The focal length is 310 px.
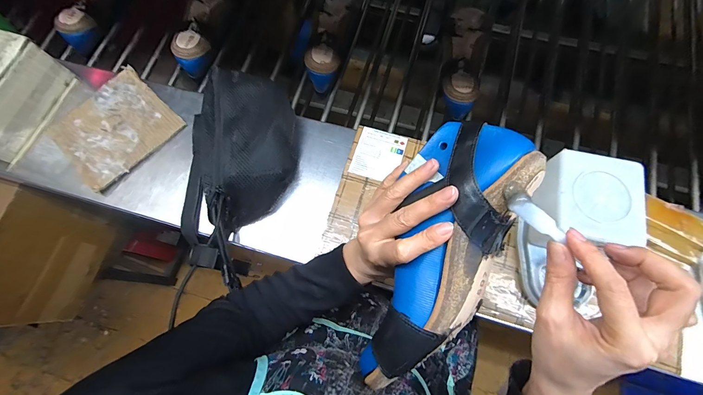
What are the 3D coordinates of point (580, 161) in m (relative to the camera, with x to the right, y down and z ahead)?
(0.278, -0.044, 0.381)

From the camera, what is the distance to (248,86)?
479 mm

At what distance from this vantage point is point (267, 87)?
48.6cm

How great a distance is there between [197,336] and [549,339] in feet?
0.971

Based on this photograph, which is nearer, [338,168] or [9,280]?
[338,168]

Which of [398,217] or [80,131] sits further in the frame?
[80,131]

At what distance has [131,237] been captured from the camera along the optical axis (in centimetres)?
97.8

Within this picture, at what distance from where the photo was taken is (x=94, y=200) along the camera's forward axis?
509 millimetres

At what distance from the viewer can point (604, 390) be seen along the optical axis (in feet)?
3.705

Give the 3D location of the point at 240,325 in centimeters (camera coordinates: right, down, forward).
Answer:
(-12.1, 14.0, 34.4)

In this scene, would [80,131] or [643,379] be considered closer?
[80,131]

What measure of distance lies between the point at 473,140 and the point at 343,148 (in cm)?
29.5

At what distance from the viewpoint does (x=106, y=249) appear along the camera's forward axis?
86.1cm

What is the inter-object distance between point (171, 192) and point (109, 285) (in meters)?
1.009

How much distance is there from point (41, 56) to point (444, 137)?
0.691 meters

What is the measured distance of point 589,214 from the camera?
358mm

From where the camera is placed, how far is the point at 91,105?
0.565 m

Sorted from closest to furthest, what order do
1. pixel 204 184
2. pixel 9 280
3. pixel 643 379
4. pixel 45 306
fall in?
pixel 204 184 → pixel 9 280 → pixel 45 306 → pixel 643 379

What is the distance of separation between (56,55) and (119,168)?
36.3cm

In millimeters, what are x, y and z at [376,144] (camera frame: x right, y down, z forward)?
(41, -86, 514)

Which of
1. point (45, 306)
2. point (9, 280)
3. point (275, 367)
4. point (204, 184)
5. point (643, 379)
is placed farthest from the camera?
point (643, 379)

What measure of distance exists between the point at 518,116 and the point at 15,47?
3.611 feet

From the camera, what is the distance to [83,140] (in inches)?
21.13
